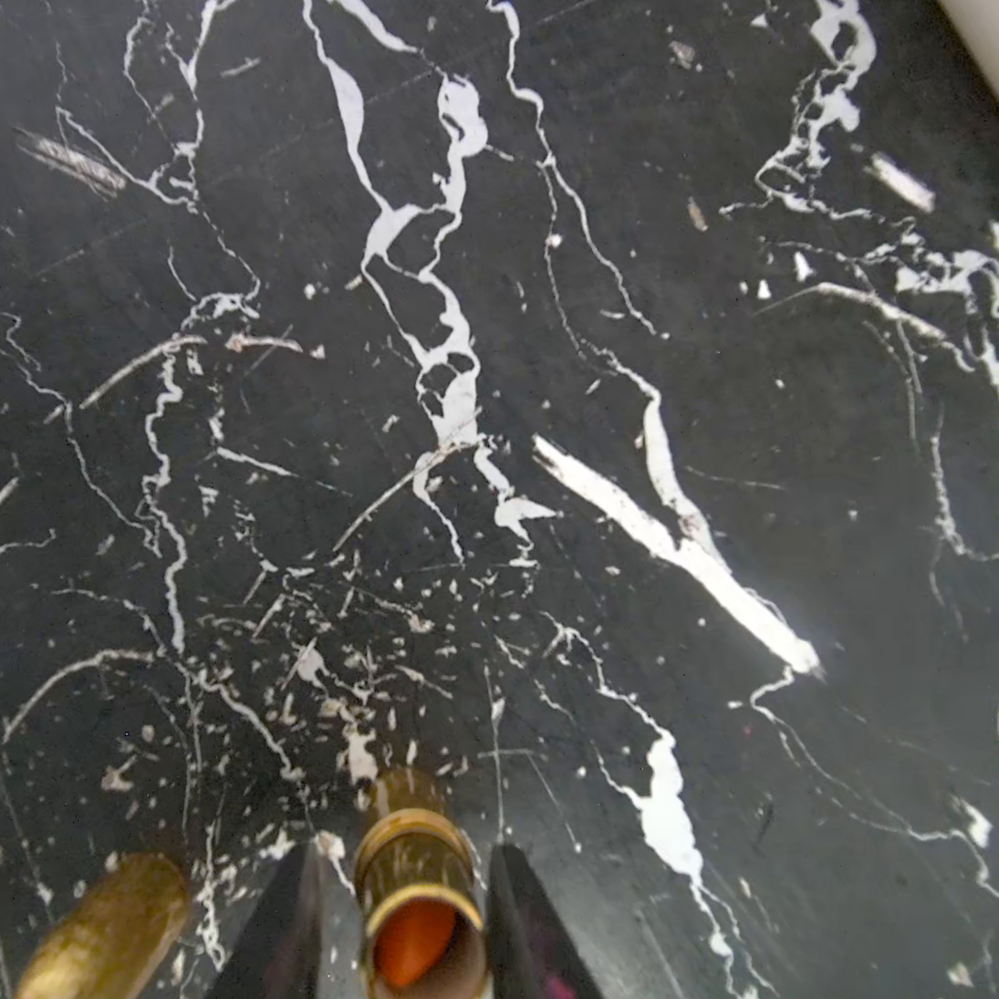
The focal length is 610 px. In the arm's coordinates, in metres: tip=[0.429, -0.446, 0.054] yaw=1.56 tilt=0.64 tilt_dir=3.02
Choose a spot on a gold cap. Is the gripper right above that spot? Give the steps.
Gold cap: at (97, 959)
Going straight down, the gripper lands at: (413, 880)
Error right in the picture ≈ -0.051 m
Error up in the picture ≈ -0.013 m
Picture right, in the arm's axes = (cos(yaw), sin(yaw)) = (cos(1.56), sin(1.56)) = (0.011, 1.000)
Picture up, in the arm's axes = (-sin(yaw), cos(yaw)) = (-1.000, 0.011)
Move = error right × picture right + error up × picture up = -0.051 × (0.011, 1.000) + (-0.013) × (-1.000, 0.011) = (0.012, -0.051) m
Target = tip + move = (0.429, -0.446) + (0.012, -0.051) = (0.441, -0.497) m
Distance to move = √(0.012² + (-0.051)²) = 0.052 m
Lined up (within 0.02 m)? 0.052 ≥ 0.02, so no
